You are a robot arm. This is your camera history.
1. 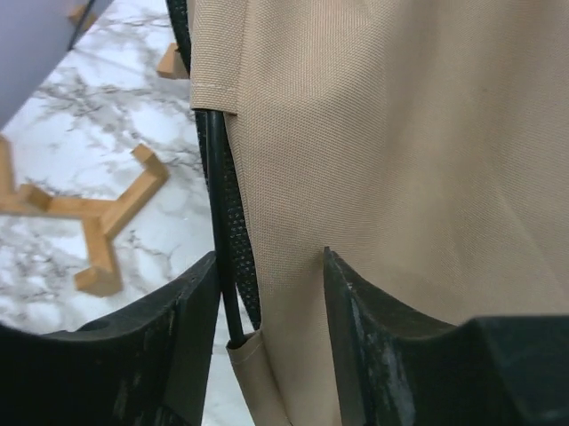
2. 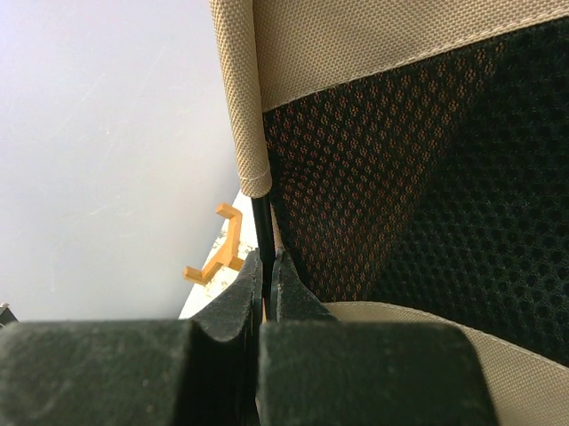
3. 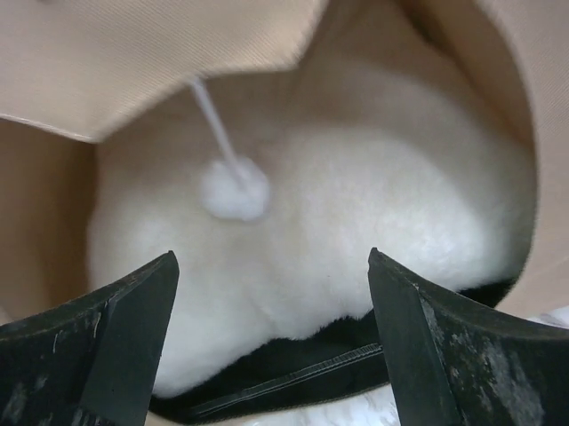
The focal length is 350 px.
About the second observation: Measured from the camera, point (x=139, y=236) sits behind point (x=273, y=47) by 53.2 centimetres.
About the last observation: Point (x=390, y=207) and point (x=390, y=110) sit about 6.0 centimetres from each other.
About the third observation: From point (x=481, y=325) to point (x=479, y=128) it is 16.6 centimetres.
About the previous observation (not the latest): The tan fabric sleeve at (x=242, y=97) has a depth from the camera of 10.5 centimetres.
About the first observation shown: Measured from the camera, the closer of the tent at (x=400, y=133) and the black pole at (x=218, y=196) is the black pole.
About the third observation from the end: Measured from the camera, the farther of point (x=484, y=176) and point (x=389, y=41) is point (x=484, y=176).
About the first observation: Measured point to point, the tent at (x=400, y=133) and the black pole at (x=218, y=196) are 8.4 centimetres apart.
